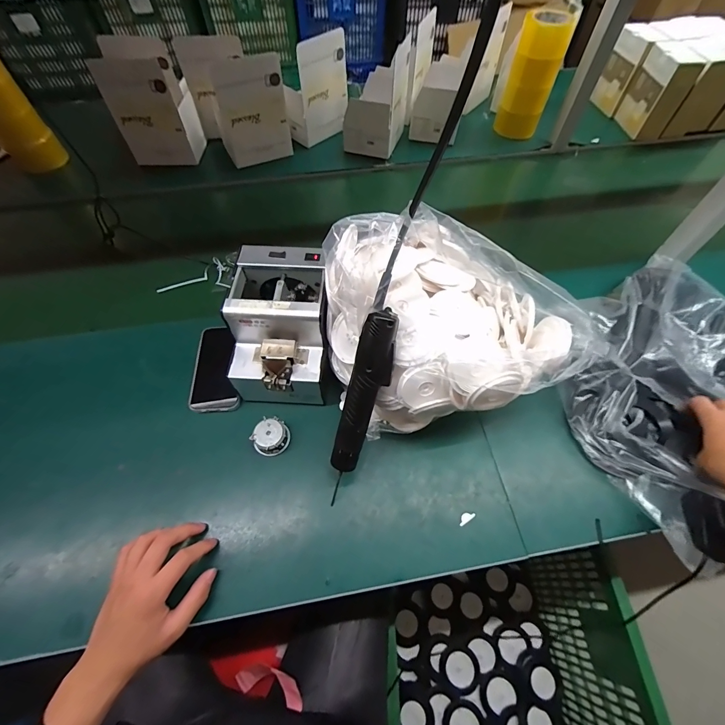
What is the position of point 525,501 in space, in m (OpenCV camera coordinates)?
(0.215, 0.183, 0.467)

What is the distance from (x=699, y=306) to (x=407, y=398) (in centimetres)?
51.3

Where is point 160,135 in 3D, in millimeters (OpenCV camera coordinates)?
(-447, -502, 784)

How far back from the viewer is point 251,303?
44.7cm

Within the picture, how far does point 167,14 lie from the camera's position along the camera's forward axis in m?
1.838

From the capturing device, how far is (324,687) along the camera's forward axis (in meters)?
0.498

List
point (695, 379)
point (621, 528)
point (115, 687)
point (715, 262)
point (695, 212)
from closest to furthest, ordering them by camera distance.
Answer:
point (115, 687) → point (621, 528) → point (695, 379) → point (695, 212) → point (715, 262)

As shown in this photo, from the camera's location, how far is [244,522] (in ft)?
1.518

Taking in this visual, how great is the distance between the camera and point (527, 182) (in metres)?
0.983

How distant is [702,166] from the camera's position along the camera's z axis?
38.85 inches

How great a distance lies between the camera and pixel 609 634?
71.8 cm

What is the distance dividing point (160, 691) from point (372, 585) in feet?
1.123

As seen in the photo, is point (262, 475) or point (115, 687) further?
point (262, 475)

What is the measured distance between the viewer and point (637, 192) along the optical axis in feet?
3.478

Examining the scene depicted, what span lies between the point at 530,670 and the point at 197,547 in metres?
0.943

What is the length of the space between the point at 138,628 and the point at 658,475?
2.097ft

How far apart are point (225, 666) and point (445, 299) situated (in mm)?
678

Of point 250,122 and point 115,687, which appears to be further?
point 250,122

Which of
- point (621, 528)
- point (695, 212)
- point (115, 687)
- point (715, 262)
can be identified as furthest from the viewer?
point (715, 262)

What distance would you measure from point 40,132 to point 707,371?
4.613 feet

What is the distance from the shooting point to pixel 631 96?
89.2 cm

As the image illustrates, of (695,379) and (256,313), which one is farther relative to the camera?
(695,379)

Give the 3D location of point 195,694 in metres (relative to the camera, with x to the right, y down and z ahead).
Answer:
(-0.234, 0.464, 0.494)
